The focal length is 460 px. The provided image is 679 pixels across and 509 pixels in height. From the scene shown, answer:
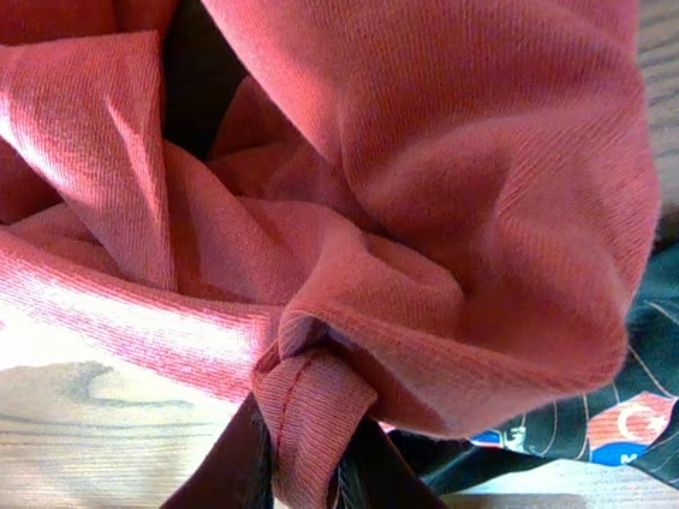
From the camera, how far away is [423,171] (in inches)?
4.50

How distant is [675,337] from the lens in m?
0.156

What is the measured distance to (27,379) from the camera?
25.1 centimetres

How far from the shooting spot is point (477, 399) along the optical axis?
0.293 feet

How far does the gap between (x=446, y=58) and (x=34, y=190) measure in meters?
0.131

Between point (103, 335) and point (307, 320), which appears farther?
point (103, 335)

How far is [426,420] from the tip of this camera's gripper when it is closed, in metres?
0.026

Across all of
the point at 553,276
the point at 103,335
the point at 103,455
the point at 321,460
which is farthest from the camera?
the point at 103,455

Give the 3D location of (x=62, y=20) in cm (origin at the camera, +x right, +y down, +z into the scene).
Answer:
(-8.0, -6.8, 12.5)

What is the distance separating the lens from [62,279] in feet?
0.395

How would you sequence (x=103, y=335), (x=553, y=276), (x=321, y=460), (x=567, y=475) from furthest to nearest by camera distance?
(x=567, y=475), (x=103, y=335), (x=553, y=276), (x=321, y=460)

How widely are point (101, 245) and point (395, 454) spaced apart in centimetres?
10.9

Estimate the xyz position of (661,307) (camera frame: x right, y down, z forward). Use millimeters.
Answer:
(102, 17, 154)

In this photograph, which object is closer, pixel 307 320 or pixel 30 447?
pixel 307 320

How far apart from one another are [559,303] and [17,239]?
0.145 m

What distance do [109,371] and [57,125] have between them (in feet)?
0.535

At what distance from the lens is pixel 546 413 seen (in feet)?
0.562

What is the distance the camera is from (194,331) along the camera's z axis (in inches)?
4.84

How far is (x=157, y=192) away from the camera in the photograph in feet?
0.398

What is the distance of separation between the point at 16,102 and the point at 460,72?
0.112 metres

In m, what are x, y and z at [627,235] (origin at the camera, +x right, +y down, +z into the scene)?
(0.063, -0.004, 0.106)

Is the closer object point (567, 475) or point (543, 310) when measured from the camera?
point (543, 310)

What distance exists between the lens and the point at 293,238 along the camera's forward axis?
0.127 metres

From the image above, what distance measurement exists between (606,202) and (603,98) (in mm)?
23

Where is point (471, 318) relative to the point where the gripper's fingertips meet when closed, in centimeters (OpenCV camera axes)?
(4.0, -1.9, 1.9)

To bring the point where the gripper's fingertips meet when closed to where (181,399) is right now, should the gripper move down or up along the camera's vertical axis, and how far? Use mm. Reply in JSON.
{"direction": "down", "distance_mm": 44}

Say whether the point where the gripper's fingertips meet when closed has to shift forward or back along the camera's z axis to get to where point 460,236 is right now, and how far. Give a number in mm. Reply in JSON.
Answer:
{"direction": "forward", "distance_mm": 22}
